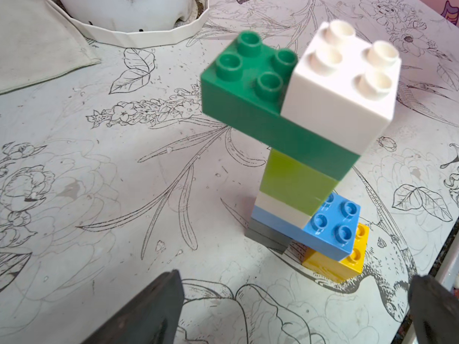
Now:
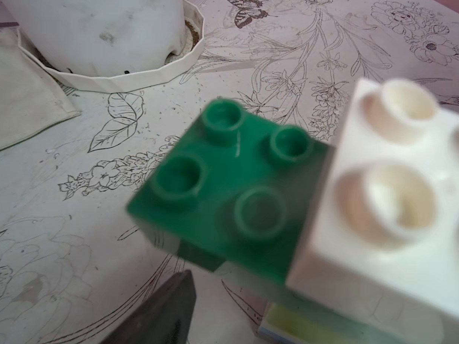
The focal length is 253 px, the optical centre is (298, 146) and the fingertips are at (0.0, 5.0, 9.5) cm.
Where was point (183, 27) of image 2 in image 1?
out of view
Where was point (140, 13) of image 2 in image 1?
out of view
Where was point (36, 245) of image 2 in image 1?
[72, 159]
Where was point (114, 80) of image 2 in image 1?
[131, 36]
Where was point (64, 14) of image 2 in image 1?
out of view
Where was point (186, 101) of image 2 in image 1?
[192, 62]
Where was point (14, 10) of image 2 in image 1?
out of view
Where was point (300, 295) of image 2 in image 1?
[286, 120]
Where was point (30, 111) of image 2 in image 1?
[58, 55]
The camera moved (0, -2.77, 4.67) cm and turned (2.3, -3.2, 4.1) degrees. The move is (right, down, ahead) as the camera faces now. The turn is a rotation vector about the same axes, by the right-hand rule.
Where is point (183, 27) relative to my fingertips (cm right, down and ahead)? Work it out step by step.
Match in image 1: out of view, so can't triangulate
Depth: about 26.3 cm
Right of the camera: about -12.0 cm
Down from the camera: about -11.6 cm
From the fingertips = (right, down, depth) - fingertips = (-12.0, -11.6, 26.3) - (0.0, 5.0, 9.5) = (-12.0, -16.6, 16.8) cm
Between the fingers? no
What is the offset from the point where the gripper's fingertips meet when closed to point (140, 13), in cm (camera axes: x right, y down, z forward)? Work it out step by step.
Match in image 1: out of view, so can't triangulate
Depth: about 20.3 cm
Right of the camera: about -12.7 cm
Down from the camera: about -10.0 cm
From the fingertips = (right, down, depth) - fingertips = (-12.7, -10.0, 20.3) - (0.0, 5.0, 9.5) = (-12.7, -15.0, 10.8) cm
Between the fingers? no
